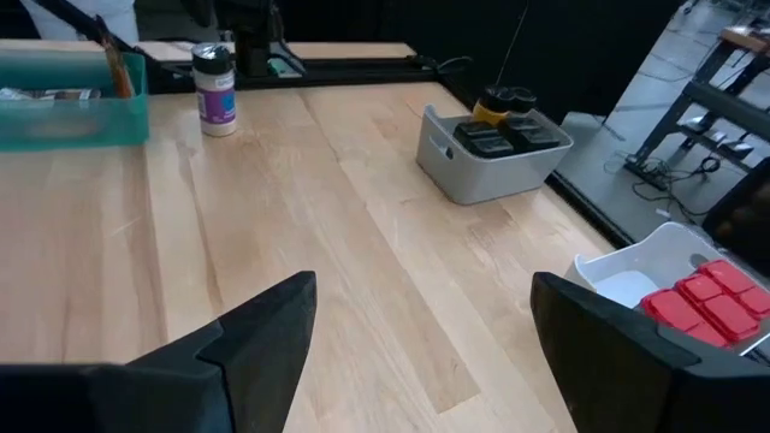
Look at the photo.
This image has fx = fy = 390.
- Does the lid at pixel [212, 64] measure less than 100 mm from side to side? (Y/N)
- Y
